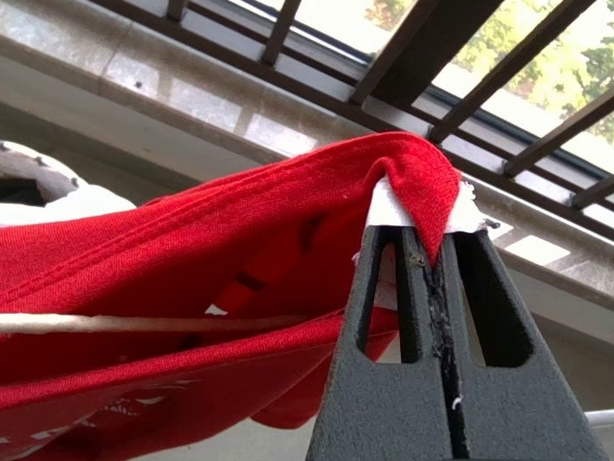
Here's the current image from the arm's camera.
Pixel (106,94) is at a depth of 73.2 cm.
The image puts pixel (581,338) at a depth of 99.8 cm.
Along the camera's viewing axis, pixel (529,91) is 68.5 cm out.
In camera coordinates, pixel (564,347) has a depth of 102.7 cm.
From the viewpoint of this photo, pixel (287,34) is 67.2 cm away.
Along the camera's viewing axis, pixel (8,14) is 70.3 cm out.
